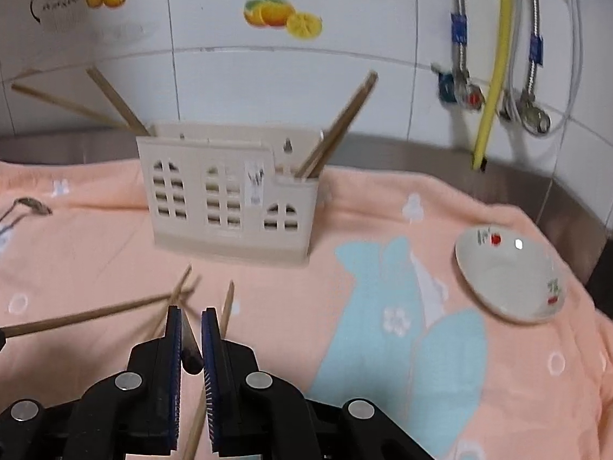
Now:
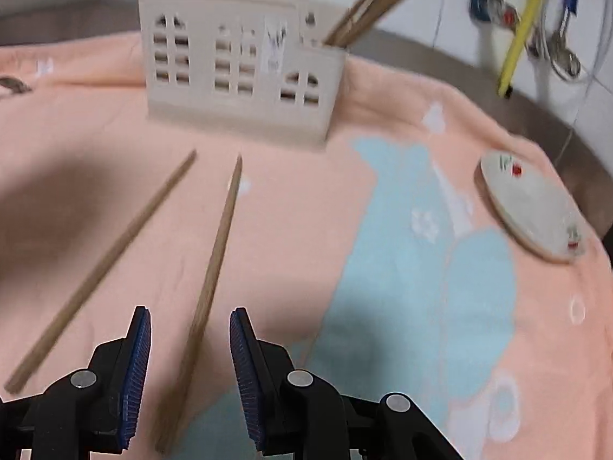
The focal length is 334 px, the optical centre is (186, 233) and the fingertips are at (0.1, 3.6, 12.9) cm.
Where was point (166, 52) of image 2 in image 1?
[165, 192]
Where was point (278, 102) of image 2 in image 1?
[262, 230]
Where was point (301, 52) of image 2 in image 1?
[278, 188]
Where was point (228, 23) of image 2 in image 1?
[214, 167]
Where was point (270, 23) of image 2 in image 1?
[249, 165]
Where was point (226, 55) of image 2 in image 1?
[215, 195]
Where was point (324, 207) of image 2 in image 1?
[303, 321]
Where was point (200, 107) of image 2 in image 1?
[197, 237]
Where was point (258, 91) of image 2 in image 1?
[245, 223]
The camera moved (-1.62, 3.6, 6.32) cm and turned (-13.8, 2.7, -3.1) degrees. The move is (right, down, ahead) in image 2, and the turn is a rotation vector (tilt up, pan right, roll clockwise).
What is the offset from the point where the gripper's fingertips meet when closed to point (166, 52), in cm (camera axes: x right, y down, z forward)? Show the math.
In image 1: (165, 192)
Lens distortion: too large to triangulate
Depth by eye ≈ 28.1 cm
Right of the camera ≈ -1.9 cm
Down from the camera ≈ -17.0 cm
From the fingertips = (right, down, depth) - fingertips = (-1.9, -17.0, 28.1) - (0.1, 3.6, 12.9) = (-2.0, -20.6, 15.2) cm
Between the fingers? no
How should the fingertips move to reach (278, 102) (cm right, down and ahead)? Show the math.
In image 1: (262, 230)
Lens distortion: too large to triangulate
Depth by eye ≈ 28.1 cm
Right of the camera ≈ 8.4 cm
Down from the camera ≈ -12.0 cm
From the fingertips = (right, down, depth) - fingertips = (8.4, -12.0, 28.1) - (0.1, 3.6, 12.9) = (8.3, -15.6, 15.2) cm
Between the fingers? no
